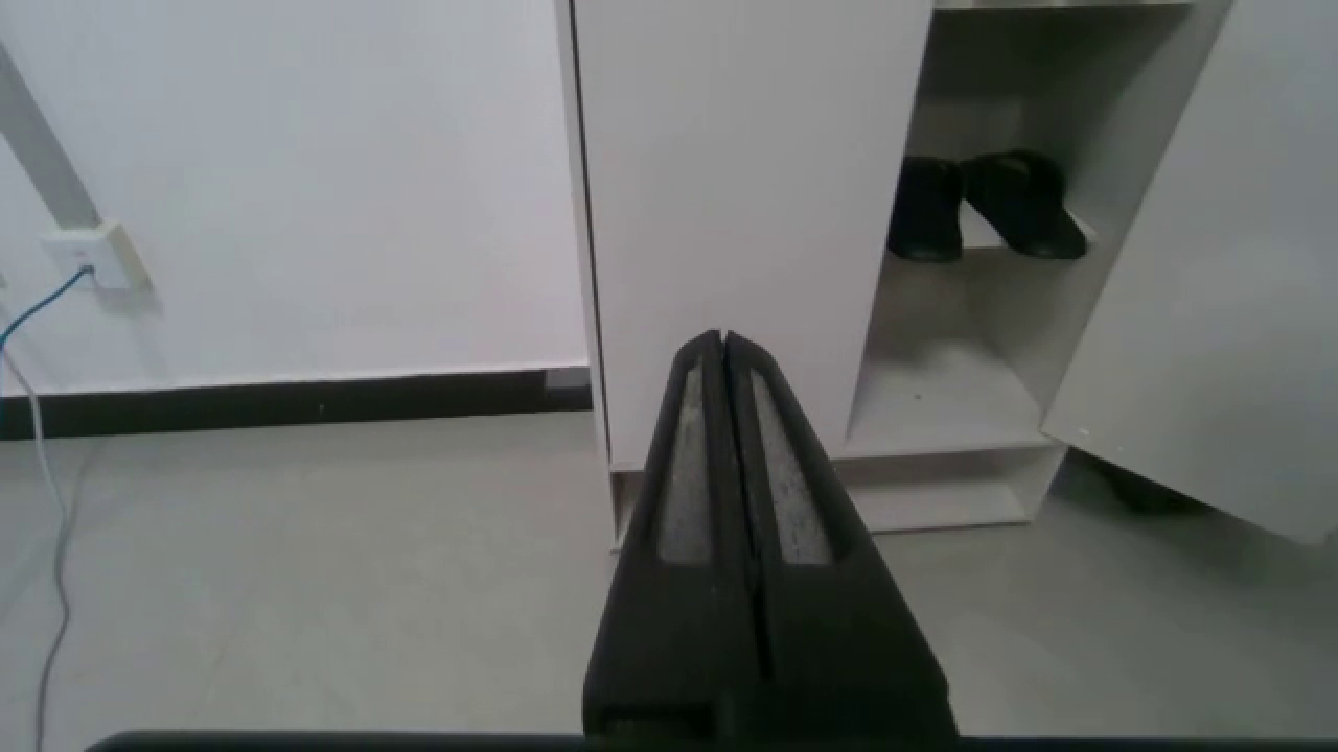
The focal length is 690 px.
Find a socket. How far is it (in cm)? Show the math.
Location: (99, 249)
Opposite edges: (58, 267), (134, 252)
Apparent span = √((134 - 58)² + (267 - 252)²) = 77 px
Actual span ≈ 8.7 cm
Depth = focal length · actual span / apparent span = 690 · 8.7 / 77 = 78.0 cm
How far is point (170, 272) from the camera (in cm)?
84.8
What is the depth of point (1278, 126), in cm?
52.3
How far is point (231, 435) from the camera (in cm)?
98.5
